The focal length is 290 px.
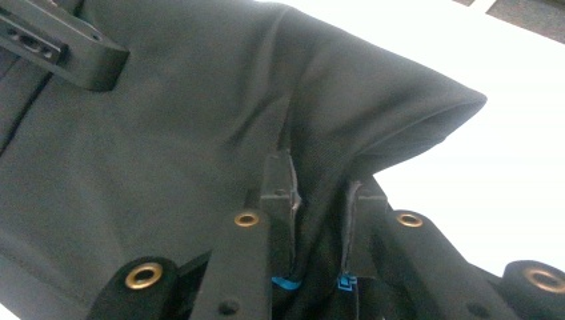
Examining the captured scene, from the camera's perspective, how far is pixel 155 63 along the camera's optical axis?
0.141m

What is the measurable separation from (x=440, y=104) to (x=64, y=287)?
6.33 inches

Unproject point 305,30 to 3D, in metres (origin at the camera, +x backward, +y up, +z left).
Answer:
(-0.115, 0.052, -0.009)

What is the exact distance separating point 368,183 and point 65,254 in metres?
0.131

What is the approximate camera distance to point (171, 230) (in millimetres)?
112

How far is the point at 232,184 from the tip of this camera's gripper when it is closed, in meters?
0.029

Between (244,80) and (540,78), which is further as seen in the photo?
(540,78)

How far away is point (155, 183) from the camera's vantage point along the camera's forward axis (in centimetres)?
12.4

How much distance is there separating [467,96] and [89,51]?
5.83 inches

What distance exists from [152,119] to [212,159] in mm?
40

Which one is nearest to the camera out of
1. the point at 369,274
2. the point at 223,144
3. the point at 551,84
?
the point at 369,274

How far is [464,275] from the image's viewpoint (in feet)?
0.171

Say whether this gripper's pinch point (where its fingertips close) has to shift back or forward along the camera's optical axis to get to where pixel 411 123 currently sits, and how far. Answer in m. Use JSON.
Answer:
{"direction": "back", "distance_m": 0.021}

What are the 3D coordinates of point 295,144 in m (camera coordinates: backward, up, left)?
(-0.107, 0.006, -0.005)

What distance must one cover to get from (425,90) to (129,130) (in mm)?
128

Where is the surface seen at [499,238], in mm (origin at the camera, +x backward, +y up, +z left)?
(-165, -45, -124)

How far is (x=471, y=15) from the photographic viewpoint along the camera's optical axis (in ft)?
0.975

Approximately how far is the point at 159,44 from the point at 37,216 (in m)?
0.099

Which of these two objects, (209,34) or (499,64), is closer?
(209,34)

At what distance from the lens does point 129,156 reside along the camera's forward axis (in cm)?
13.3

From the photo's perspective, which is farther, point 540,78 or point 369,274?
point 540,78

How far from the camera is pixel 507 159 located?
0.196m

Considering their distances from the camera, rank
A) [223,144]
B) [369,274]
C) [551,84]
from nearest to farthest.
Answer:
[369,274] < [223,144] < [551,84]

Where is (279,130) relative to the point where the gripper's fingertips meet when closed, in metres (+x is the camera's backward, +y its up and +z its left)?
(-0.002, 0.018, 0.010)

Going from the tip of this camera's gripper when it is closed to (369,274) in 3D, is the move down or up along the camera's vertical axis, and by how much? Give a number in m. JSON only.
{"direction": "down", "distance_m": 0.024}

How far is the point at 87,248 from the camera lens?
124mm

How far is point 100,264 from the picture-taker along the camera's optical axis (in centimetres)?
11.9
